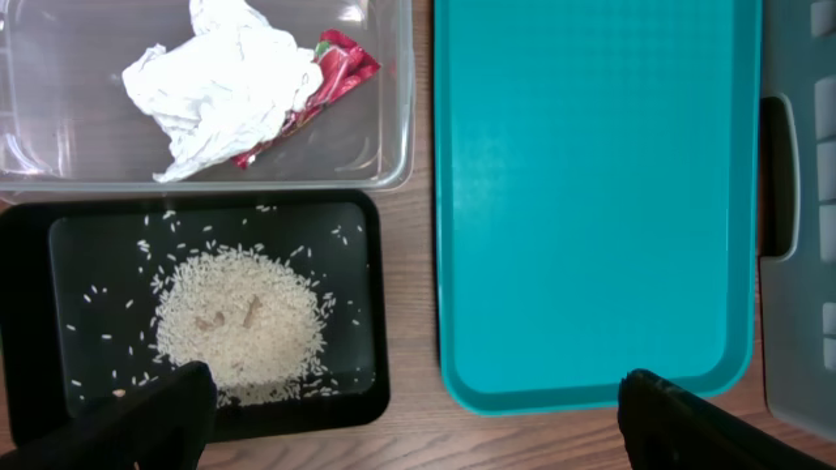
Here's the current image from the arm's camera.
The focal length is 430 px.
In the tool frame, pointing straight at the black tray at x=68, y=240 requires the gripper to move down.
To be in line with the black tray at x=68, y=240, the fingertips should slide 10.9 inches left.
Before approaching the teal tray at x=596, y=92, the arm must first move 6.3 inches right and 0.8 inches up.
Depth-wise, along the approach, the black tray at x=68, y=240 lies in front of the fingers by 8.8 inches.
